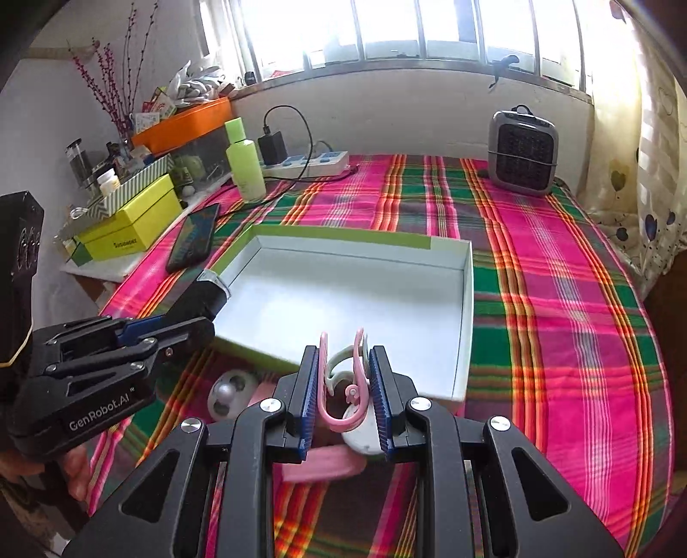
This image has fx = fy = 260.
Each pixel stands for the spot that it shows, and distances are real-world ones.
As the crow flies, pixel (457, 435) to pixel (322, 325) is 6.5 in.
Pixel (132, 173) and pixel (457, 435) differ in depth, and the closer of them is pixel (457, 435).
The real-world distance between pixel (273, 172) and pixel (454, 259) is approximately 15.9 in.
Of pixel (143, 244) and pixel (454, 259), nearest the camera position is pixel (454, 259).
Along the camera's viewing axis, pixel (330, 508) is 4.7 in out.
